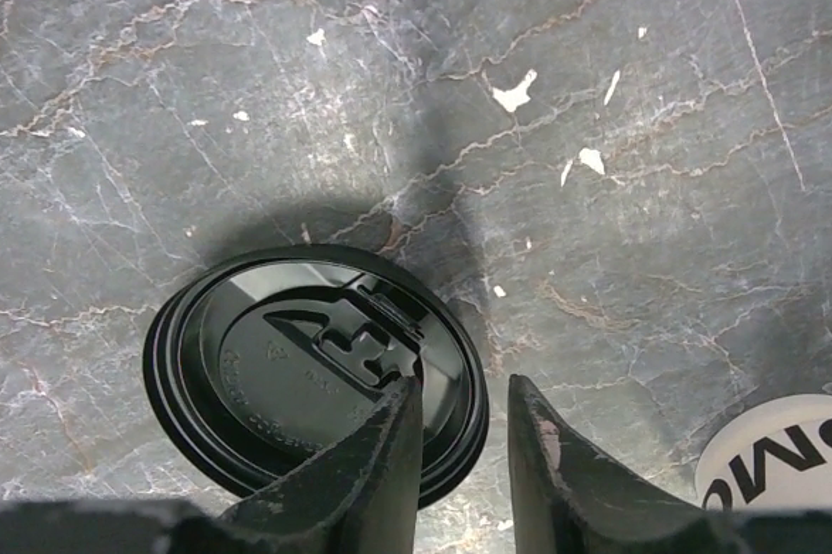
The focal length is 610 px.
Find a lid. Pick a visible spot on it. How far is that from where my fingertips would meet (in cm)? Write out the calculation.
Where the fingertips would meet: pixel (462, 391), depth ≈ 14.9 cm
Lid: pixel (291, 333), depth ≈ 16.9 cm
Ahead = object depth - fingertip depth = 16.9 - 14.9 = 2.0 cm
Right of the fingertips ≈ -4.7 cm
Down from the fingertips ≈ -1.3 cm
Total distance = √(ahead² + right² + down²) = √(2.0² + (-4.7)² + (-1.3)²) = 5.3 cm
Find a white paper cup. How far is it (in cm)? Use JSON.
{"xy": [804, 455], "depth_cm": 16.4}
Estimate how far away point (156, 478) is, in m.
0.202
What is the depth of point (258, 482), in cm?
18.6
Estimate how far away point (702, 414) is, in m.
0.190
